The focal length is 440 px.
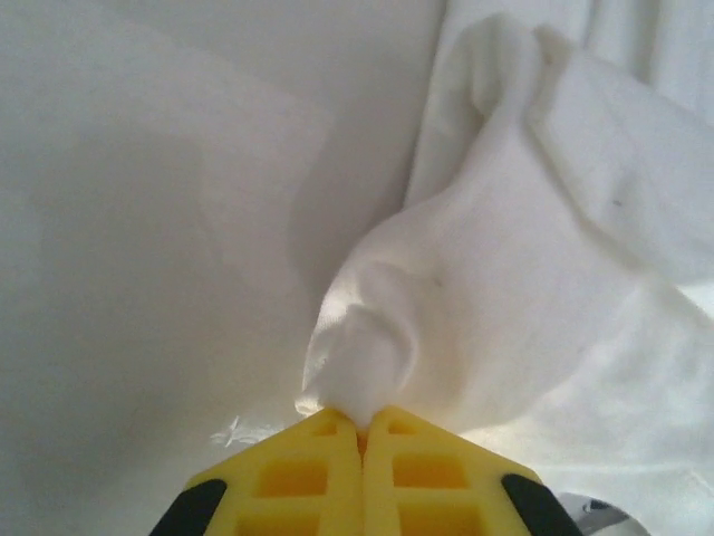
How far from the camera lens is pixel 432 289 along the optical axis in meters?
0.088

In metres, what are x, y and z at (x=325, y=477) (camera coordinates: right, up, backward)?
(-0.005, -0.034, -0.071)

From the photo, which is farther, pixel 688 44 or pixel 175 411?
pixel 688 44

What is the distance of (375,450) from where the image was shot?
0.071 m

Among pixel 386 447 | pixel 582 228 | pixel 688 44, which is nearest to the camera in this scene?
pixel 386 447

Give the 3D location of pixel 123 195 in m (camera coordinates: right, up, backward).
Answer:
(-0.044, 0.013, -0.081)

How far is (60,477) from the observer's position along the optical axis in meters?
0.084

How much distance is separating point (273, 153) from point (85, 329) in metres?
0.050

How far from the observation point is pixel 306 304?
10.2 centimetres

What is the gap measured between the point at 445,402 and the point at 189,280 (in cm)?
5.9

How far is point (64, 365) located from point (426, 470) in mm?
69

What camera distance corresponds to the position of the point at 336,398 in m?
0.087

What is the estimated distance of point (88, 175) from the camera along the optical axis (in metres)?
0.078

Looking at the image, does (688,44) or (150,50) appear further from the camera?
(688,44)

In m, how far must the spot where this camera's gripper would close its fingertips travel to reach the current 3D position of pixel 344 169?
0.058

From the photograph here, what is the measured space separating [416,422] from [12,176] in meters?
0.083

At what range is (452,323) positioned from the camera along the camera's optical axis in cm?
8.9

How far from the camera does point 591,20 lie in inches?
5.00

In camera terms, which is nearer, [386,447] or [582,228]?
[386,447]

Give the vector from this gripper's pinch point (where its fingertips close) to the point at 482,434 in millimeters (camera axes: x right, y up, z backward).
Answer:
(26, -2, -2)

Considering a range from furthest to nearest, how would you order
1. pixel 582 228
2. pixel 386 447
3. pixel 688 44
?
1. pixel 688 44
2. pixel 582 228
3. pixel 386 447

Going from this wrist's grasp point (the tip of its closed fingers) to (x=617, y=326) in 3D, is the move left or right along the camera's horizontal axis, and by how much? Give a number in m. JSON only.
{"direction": "right", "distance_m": 0.058}

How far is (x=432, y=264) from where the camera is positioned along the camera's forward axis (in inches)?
3.43

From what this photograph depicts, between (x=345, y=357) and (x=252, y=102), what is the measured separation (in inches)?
2.17

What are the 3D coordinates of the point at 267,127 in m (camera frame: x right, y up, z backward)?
(-0.019, 0.029, -0.091)

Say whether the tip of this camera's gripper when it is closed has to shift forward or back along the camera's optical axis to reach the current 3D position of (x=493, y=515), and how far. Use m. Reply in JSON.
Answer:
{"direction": "back", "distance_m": 0.038}
